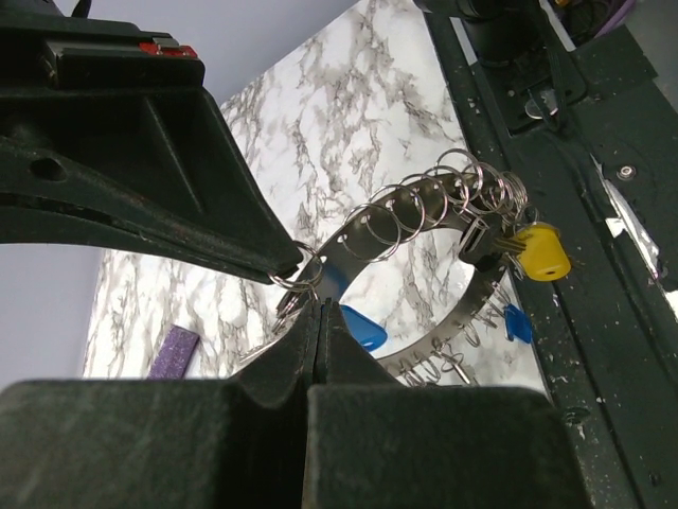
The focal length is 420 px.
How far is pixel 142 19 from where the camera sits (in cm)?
63.6

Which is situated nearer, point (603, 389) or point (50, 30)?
point (50, 30)

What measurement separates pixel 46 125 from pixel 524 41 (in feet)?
1.28

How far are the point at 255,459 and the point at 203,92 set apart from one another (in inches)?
5.84

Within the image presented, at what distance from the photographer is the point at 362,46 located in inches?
21.84

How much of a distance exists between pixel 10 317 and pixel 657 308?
83.6 cm

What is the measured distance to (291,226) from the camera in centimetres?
51.5

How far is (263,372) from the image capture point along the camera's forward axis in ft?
0.28

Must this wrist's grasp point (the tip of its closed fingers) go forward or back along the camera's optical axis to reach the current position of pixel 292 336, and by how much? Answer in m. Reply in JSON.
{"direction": "back", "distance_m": 0.041}

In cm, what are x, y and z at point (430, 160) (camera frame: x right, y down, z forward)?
(9.1, -10.2, 42.6)

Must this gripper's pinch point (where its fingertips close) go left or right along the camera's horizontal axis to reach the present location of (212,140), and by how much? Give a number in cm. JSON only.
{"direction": "left", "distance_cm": 4.3}

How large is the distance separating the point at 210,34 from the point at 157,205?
652 mm

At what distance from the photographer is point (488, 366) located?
1.070 feet

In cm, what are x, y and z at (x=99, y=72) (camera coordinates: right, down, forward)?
(-8.0, -6.2, 13.5)

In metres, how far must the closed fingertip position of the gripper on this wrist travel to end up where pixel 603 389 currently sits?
0.24

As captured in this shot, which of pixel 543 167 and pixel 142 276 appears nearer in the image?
pixel 543 167

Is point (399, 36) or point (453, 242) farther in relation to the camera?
point (399, 36)

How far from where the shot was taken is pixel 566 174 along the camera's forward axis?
13.44 inches

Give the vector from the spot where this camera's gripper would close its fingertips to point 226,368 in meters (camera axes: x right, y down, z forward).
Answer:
(-0.133, 0.112, 0.348)

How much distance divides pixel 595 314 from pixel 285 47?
624mm

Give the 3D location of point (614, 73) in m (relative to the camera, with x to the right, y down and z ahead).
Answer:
(0.228, -0.155, 0.342)

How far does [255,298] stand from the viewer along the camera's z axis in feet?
1.67

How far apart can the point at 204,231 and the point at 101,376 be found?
653 mm

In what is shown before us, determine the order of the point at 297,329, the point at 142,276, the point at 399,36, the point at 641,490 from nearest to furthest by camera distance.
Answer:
1. the point at 297,329
2. the point at 641,490
3. the point at 399,36
4. the point at 142,276

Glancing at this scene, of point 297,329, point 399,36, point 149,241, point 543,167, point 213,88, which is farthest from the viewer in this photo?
point 213,88

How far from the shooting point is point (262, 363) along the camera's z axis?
0.296 feet

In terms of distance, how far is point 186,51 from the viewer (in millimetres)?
156
